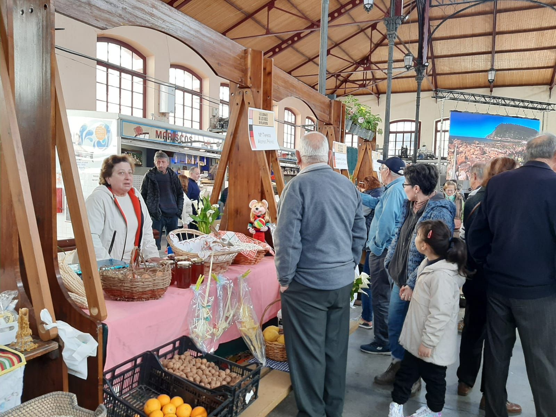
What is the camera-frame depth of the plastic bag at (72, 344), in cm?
159.7
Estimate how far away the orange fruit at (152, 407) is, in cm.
180.6
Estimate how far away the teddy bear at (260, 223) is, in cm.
334.8
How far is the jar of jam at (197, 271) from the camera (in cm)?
241.4
